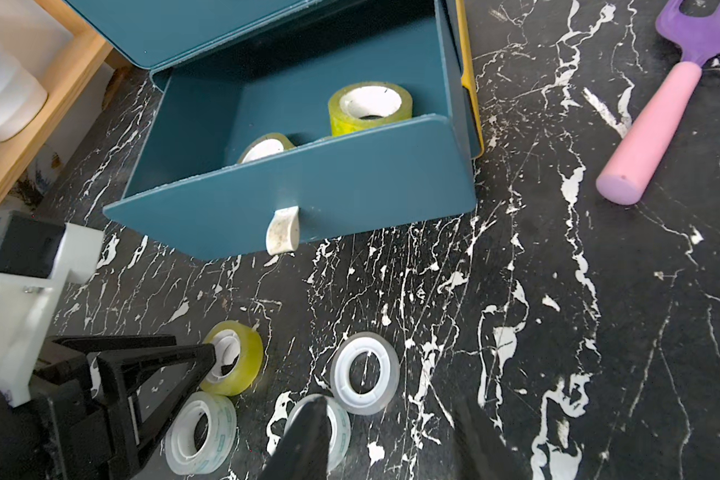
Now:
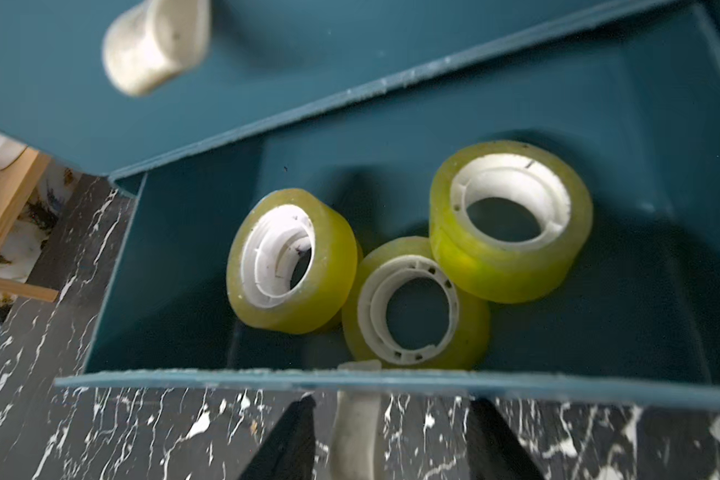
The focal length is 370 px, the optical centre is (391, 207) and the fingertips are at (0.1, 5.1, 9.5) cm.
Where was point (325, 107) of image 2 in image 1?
[279, 17]
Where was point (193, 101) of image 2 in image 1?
[214, 10]
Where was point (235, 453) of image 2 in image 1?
[209, 323]
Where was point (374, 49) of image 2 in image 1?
out of view
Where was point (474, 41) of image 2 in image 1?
out of view
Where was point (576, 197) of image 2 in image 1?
[405, 100]
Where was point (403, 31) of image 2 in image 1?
out of view
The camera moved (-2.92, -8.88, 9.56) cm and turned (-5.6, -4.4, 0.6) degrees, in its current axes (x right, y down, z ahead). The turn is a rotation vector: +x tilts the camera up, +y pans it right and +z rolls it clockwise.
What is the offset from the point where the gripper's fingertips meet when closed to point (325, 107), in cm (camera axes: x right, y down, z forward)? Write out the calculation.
Same point in image 1: (279, 17)
Lens distortion: small, but non-square pixels can throw off triangulation
Depth ≈ 10.2 cm
Right of the camera ≈ -1.8 cm
Down from the camera ≈ -2.6 cm
Offset = (right, down, depth) - fingertips = (-1.8, -2.6, 10.2) - (0.1, 5.1, 9.5) = (-1.9, -7.7, 0.7) cm
If I closed now, would that point be between the fingertips? no
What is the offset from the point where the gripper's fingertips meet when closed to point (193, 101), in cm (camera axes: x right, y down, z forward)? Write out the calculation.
Same point in image 1: (214, 10)
Lens distortion: small, but non-square pixels can throw off triangulation
Depth ≈ 10.3 cm
Right of the camera ≈ -5.5 cm
Down from the camera ≈ -2.8 cm
Offset = (right, down, depth) - fingertips = (-5.5, -2.8, 10.3) - (0.1, 5.1, 9.5) = (-5.6, -7.9, 0.8) cm
If I closed now, would that point be between the fingertips? no
